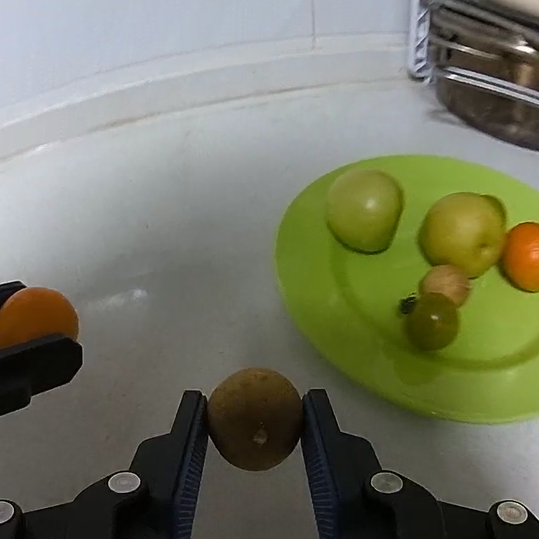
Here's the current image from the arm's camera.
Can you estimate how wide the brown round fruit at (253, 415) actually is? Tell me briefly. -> I'd estimate 25 millimeters.
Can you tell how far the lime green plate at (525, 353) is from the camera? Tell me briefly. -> Maybe 193 millimeters.
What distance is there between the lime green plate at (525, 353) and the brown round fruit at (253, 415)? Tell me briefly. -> Around 171 millimeters, point to point.
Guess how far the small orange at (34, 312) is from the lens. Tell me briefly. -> Somewhere near 127 millimeters.
